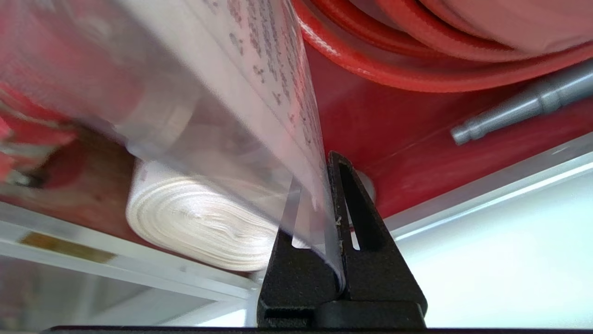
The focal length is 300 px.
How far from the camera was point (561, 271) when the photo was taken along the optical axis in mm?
309

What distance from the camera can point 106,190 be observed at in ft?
1.326

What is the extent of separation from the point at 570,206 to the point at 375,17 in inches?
11.42

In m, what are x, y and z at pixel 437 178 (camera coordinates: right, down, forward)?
(0.218, 0.017, 0.474)

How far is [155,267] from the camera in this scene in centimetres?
41.0

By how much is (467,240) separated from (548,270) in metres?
0.080

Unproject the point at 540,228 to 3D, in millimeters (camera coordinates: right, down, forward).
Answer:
(268, 67, 330)

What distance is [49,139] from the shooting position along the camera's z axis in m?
0.294

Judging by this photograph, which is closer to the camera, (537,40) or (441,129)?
(537,40)

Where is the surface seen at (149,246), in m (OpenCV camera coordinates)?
(-0.207, 0.109, 0.415)

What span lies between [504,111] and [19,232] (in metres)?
0.580

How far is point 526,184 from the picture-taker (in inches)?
13.45

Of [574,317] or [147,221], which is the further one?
[147,221]

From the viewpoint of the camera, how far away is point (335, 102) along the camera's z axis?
0.441 m

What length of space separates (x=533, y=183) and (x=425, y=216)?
123 mm

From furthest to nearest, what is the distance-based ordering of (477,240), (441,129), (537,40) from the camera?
(441,129), (477,240), (537,40)

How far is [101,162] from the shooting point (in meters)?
0.418

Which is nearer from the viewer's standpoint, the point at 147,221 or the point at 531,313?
the point at 531,313

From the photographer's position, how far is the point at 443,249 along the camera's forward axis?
0.384m

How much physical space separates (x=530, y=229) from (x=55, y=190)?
55.0 cm

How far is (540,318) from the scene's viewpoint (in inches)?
12.01

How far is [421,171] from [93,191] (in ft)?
1.582

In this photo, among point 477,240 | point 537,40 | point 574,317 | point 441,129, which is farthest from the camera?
point 441,129
